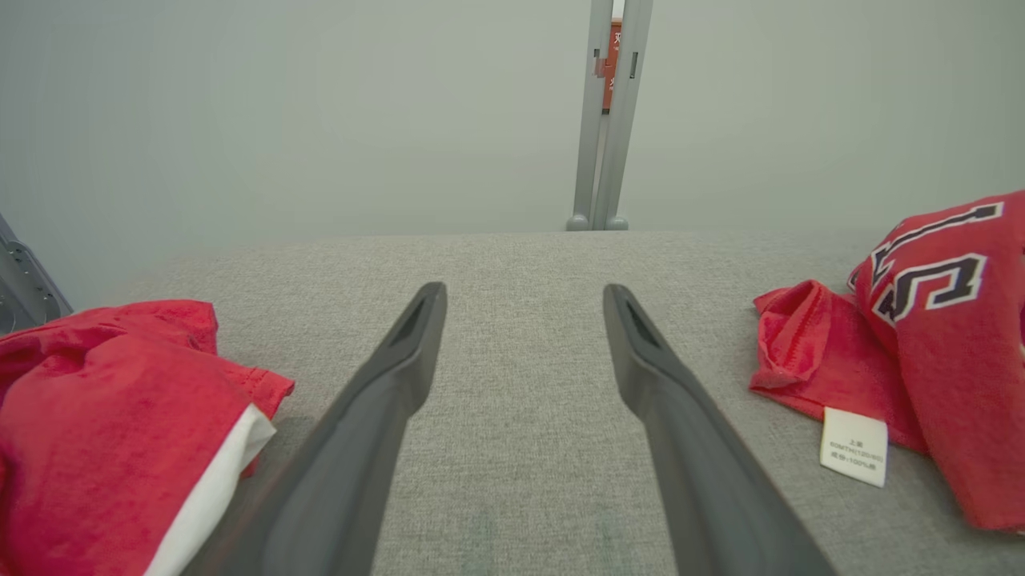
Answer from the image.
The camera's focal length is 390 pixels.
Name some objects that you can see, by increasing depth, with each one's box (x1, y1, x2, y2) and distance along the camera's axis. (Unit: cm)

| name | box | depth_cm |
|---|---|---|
| metal stand | [566, 0, 613, 231] | 54.8 |
| metal stand | [593, 0, 653, 230] | 70.9 |

